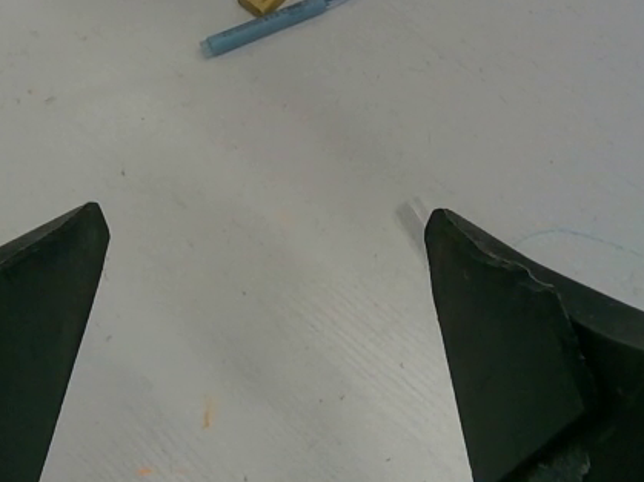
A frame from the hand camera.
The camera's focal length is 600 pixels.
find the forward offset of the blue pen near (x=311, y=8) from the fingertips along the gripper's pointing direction Roughly 22 cm ahead of the tips.
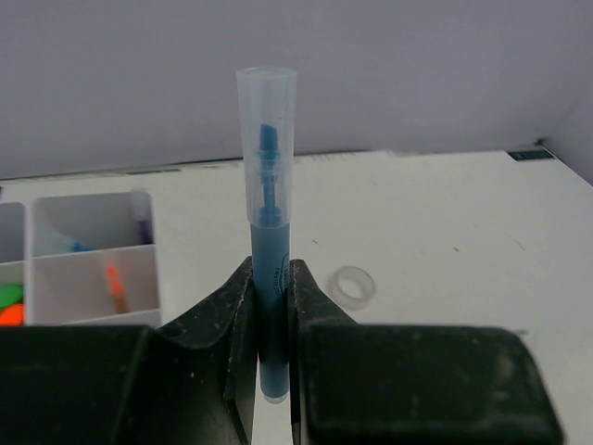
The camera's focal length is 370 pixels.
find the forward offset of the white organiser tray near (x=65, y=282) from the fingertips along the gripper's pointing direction Roughly 7 cm ahead of the tips.
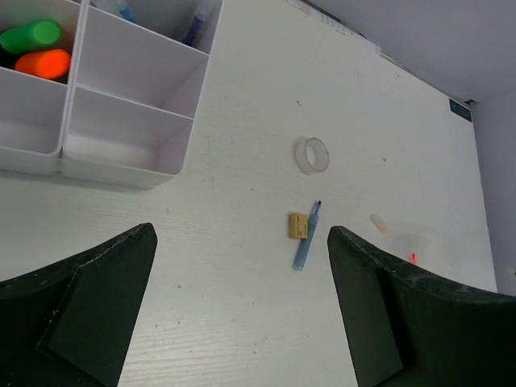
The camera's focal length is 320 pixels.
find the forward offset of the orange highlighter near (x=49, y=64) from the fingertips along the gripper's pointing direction Roughly 12 cm ahead of the tips.
